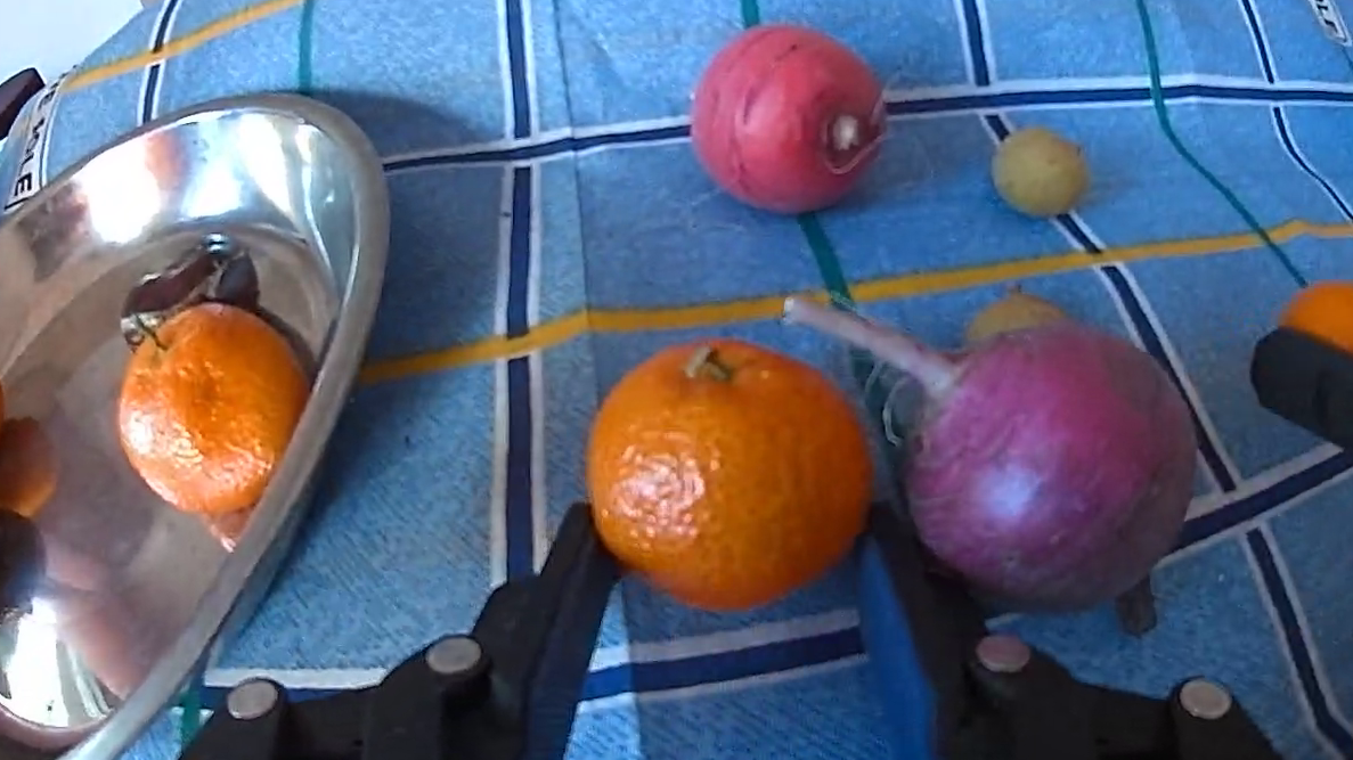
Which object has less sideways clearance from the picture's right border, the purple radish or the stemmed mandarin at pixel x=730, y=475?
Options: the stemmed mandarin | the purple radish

the purple radish

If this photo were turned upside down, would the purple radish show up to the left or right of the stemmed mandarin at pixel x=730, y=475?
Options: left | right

left

